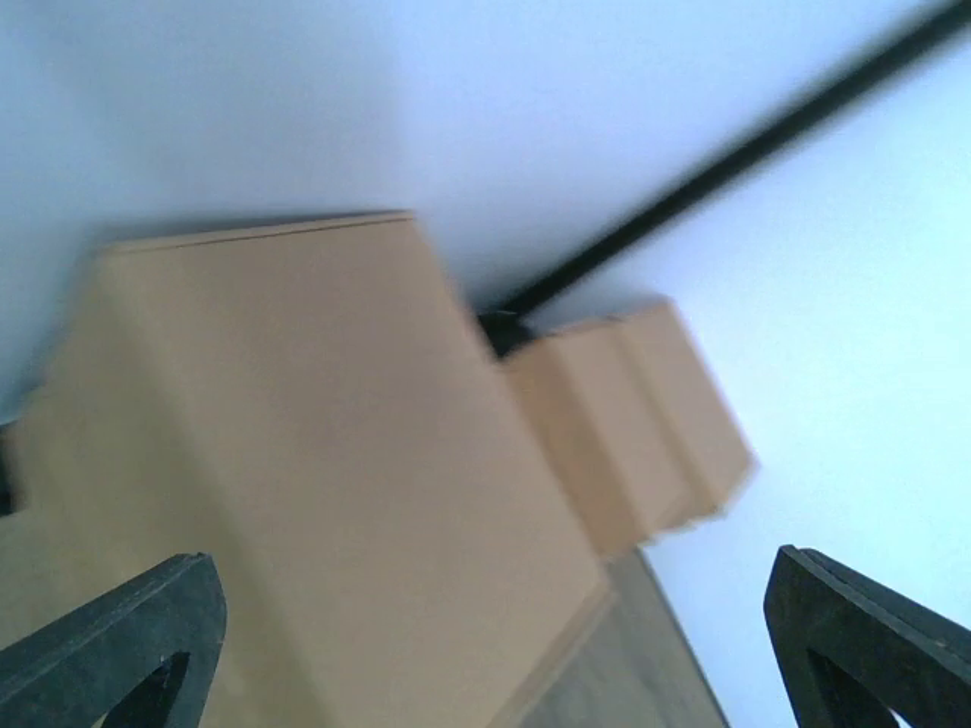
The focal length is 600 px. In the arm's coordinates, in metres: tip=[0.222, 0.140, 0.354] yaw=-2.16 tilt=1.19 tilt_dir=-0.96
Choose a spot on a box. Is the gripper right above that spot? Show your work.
Box: at (634, 428)
Where the gripper would land: (179, 682)
Gap right in the picture ≈ 0.318 m
Gap up in the picture ≈ 0.219 m
Picture right, in the arm's axes = (cos(yaw), sin(yaw)) = (cos(-2.16), sin(-2.16)) = (-0.556, -0.831)
Picture up, in the arm's axes = (-sin(yaw), cos(yaw)) = (0.831, -0.556)
Move = gap right × picture right + gap up × picture up = 0.318 × (-0.556, -0.831) + 0.219 × (0.831, -0.556) = (0.005, -0.386) m
Goal = tip + move = (0.222, 0.140) + (0.005, -0.386) = (0.227, -0.246) m
Length of the move = √(0.005² + (-0.386)²) = 0.386 m
Lined up (within 0.02 m)? 0.386 ≥ 0.02, so no
